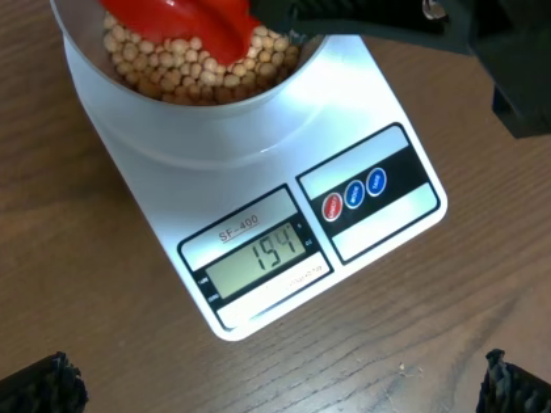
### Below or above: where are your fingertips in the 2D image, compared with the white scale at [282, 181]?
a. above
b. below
b.

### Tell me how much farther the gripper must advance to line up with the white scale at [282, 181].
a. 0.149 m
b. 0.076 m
a.

